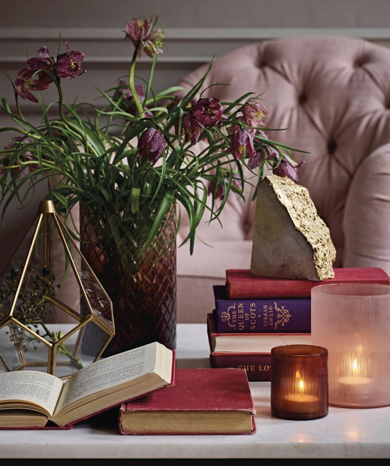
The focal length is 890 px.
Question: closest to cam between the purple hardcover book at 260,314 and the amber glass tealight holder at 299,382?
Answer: The amber glass tealight holder.

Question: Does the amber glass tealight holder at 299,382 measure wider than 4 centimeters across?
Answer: Yep.

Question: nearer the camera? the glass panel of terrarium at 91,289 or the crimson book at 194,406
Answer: The crimson book.

